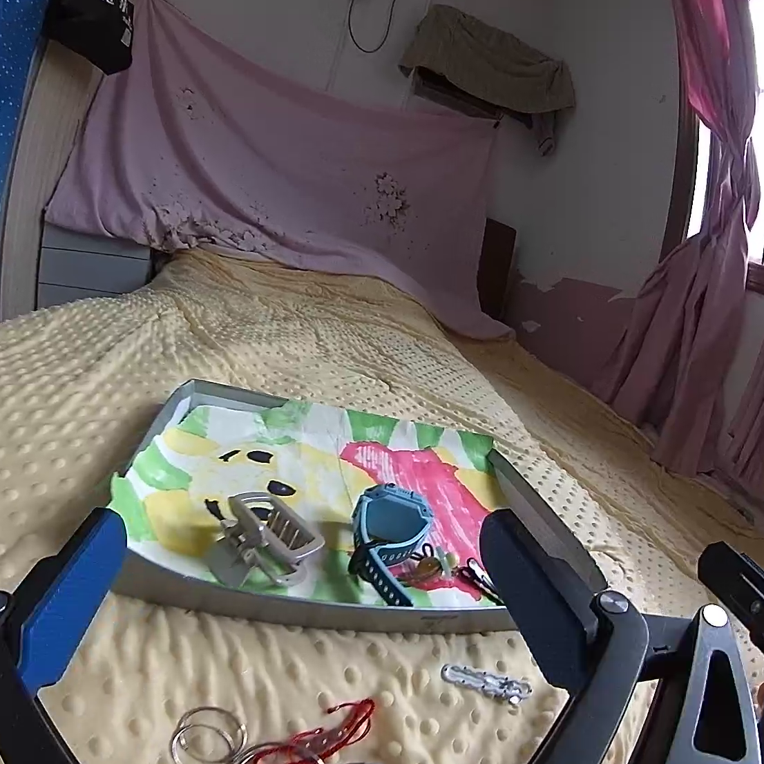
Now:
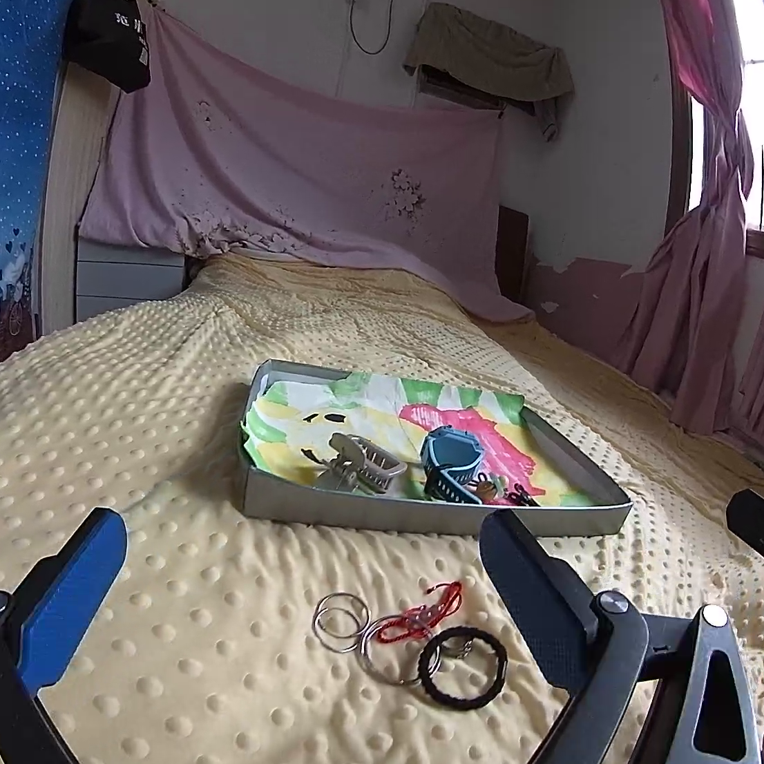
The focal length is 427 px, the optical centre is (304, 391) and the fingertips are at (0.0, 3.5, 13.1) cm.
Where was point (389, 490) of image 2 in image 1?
[302, 567]
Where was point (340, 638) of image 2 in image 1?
[205, 762]
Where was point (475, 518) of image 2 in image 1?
[404, 617]
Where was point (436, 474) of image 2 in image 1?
[364, 553]
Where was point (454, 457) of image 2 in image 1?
[393, 526]
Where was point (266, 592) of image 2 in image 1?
[114, 700]
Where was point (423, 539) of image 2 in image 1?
[333, 640]
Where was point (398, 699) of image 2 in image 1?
out of view
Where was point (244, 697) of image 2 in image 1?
out of view
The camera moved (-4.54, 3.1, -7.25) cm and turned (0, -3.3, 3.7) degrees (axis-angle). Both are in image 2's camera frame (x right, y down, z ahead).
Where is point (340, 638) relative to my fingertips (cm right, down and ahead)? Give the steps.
In image 1: (205, 762)
Lens distortion: too large to triangulate
Depth ≈ 20.1 cm
Right of the camera ≈ 2.0 cm
Down from the camera ≈ 13.3 cm
From the fingertips = (right, down, depth) − fingertips = (2.0, 13.3, 20.1) − (0.0, 3.5, 13.1) = (2.0, 9.8, 7.0) cm
Between the fingers? no
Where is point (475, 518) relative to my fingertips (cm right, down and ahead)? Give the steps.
In image 1: (404, 617)
Lens distortion: too large to triangulate
Depth ≈ 27.4 cm
Right of the camera ≈ 12.1 cm
Down from the camera ≈ 9.0 cm
From the fingertips = (right, down, depth) − fingertips = (12.1, 9.0, 27.4) − (0.0, 3.5, 13.1) = (12.1, 5.5, 14.3) cm
Between the fingers? no
